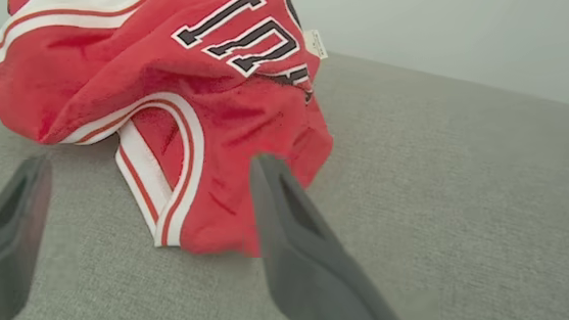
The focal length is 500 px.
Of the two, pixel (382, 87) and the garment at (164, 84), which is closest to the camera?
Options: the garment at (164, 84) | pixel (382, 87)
the garment at (164, 84)
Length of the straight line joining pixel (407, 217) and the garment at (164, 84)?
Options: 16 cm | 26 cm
16 cm
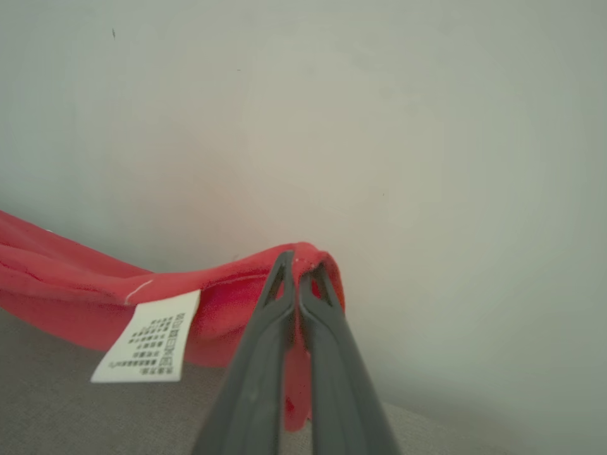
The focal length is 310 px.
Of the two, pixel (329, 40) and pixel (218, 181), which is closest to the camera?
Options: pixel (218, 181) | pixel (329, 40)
pixel (329, 40)
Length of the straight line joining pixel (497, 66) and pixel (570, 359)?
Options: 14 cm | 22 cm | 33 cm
33 cm
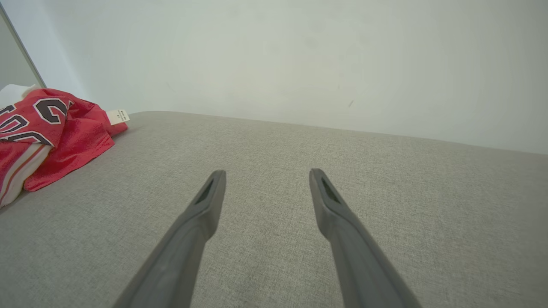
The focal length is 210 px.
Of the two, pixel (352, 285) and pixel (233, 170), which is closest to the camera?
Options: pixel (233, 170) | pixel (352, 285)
pixel (352, 285)
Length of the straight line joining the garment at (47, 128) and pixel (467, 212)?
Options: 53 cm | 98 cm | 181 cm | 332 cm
53 cm
